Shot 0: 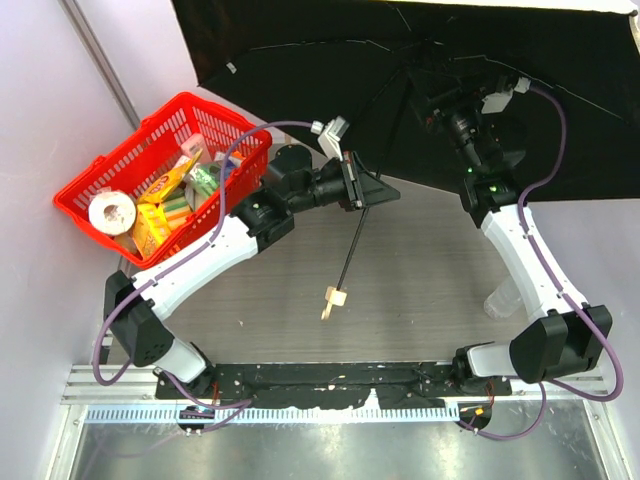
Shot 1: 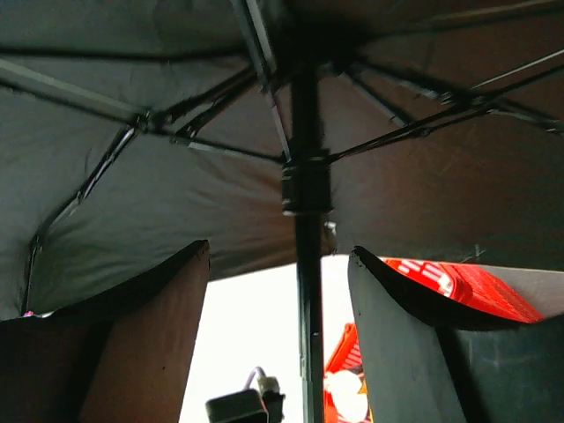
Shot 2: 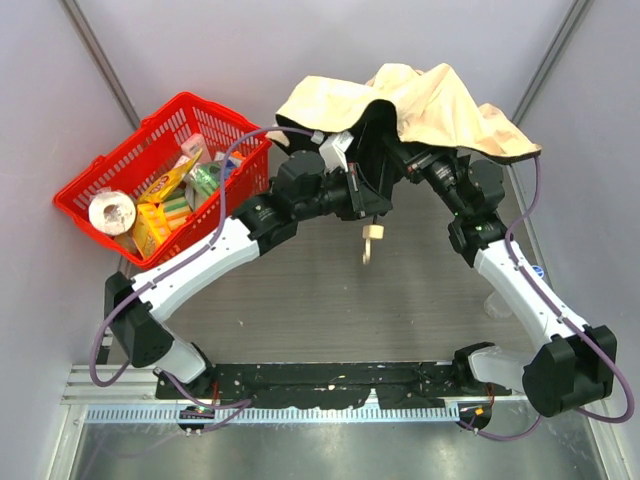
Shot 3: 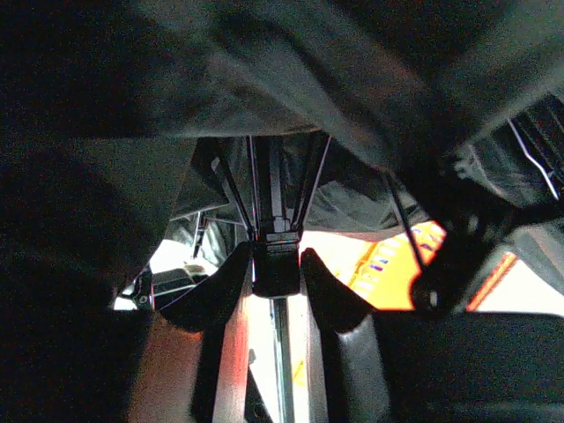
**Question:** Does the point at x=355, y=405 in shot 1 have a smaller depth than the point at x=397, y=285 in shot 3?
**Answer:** No.

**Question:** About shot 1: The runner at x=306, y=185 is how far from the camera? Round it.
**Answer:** Around 0.16 m.

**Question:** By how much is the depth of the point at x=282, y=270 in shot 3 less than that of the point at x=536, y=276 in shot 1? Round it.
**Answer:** 0.50 m.

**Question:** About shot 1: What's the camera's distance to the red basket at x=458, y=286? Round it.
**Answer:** Around 0.46 m.

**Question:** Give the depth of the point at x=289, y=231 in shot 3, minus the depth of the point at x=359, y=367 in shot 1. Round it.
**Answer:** -0.60 m.

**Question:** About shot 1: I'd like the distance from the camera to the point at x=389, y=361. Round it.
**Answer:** Around 0.09 m.

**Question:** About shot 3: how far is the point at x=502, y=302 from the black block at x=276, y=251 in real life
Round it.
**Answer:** Around 0.50 m.

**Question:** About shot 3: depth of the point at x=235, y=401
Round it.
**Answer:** Around 0.09 m.

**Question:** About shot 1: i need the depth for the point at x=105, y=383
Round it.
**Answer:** Around 0.06 m.

